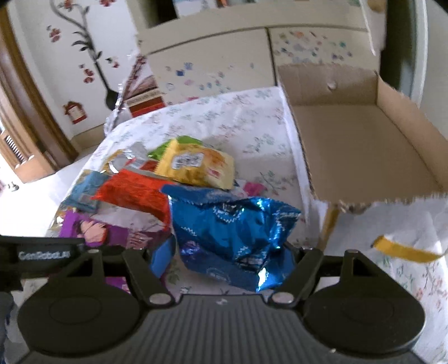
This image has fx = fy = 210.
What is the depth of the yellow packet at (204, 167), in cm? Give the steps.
True size ≈ 8.5 cm
Endpoints: (162, 157), (234, 174)
Size in pixels = √((234 − 162)² + (174 − 157)²) = 74 px
Depth = focal length × true size / size in pixels = 210 × 8.5 / 74 = 24.1 cm
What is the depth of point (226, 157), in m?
0.26
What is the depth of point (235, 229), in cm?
11.9
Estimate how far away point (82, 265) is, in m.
0.07
